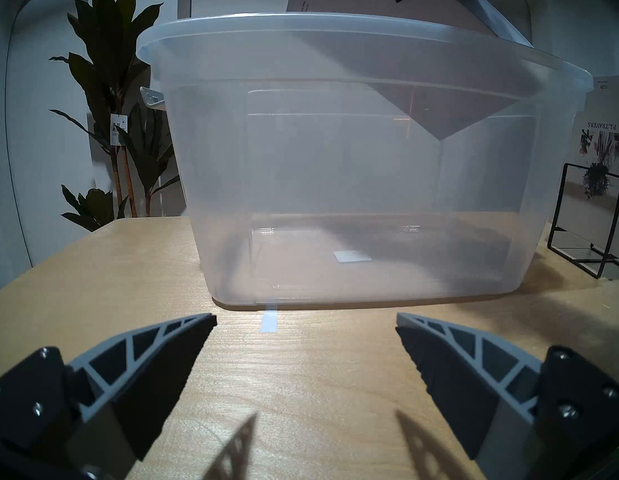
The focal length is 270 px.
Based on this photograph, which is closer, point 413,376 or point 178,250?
point 413,376

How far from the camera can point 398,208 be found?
219mm

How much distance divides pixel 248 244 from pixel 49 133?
1.87 m

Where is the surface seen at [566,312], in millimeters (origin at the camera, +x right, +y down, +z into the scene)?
(264, 75, 233)

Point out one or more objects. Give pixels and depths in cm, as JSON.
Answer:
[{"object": "box wall", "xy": [267, 159], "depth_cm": 19.5}]

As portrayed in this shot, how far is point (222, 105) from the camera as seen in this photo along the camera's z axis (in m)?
0.18

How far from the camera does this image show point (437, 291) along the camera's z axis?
0.26 meters

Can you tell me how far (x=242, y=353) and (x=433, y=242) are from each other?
7.25 inches

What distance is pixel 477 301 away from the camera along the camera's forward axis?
26.4 cm

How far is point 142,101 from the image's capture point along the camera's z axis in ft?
3.73

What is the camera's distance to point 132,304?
0.842ft

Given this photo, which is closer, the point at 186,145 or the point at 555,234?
the point at 186,145

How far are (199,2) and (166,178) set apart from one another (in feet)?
3.06

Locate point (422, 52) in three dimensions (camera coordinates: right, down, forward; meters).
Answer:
(0.076, -0.125, 0.165)

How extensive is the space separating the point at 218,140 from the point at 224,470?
0.657 feet

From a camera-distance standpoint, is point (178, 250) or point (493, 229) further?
point (178, 250)

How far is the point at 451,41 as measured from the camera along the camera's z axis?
15.9cm

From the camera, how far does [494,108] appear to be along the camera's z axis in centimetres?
18.7
